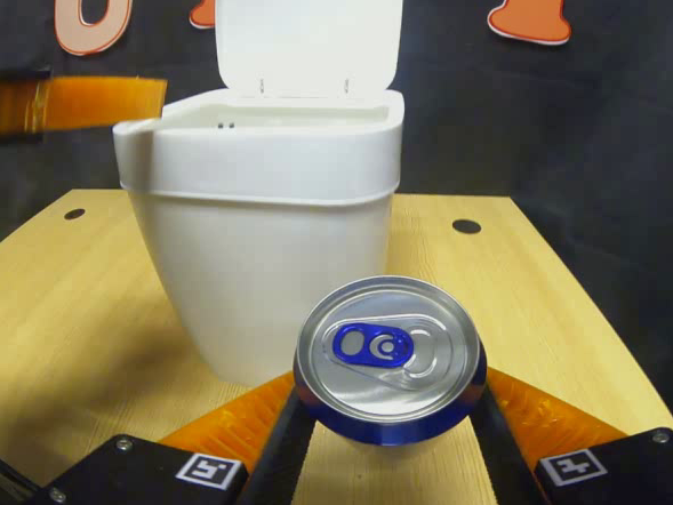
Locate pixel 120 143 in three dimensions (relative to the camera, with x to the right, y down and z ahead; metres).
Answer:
(-0.138, -0.072, 0.191)

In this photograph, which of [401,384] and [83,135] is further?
[83,135]

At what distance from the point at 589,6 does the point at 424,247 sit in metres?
0.543

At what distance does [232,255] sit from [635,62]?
0.694 meters

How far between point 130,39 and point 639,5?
0.899 metres

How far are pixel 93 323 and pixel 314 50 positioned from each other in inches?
17.55

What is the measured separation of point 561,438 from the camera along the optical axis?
80mm

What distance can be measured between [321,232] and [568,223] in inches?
25.51

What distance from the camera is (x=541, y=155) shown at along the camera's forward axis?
0.590m

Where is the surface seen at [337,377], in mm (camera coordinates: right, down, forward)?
(-1, 46, 112)

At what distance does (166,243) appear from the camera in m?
0.231

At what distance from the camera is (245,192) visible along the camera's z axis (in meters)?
0.194

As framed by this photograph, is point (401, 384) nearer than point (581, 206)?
Yes

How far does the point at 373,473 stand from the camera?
258mm

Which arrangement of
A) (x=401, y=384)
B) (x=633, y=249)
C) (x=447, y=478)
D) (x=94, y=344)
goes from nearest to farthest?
(x=401, y=384) < (x=447, y=478) < (x=94, y=344) < (x=633, y=249)

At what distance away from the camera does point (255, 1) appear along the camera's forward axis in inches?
10.14

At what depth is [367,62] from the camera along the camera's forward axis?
0.283 m

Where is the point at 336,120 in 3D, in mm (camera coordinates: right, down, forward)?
(-2, -136, 315)

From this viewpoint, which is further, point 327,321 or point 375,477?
point 375,477

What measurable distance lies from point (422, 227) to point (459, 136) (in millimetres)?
197

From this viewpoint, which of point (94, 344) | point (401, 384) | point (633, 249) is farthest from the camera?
point (633, 249)

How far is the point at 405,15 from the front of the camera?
0.424 m

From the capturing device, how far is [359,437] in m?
0.103
